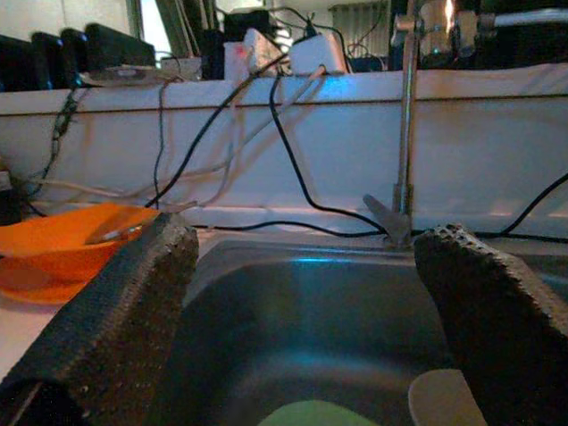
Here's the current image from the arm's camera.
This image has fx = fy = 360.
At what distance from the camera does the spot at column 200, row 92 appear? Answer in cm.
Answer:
Around 52.8 centimeters.
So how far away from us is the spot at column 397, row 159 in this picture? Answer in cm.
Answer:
Around 49.8 centimeters.
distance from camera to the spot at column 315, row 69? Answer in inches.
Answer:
Around 18.4 inches.
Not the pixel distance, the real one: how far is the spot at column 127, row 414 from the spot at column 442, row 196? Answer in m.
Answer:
Around 0.526 meters.
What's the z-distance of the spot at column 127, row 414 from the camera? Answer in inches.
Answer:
Around 2.5 inches.
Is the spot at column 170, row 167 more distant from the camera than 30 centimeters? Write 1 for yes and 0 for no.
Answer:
1
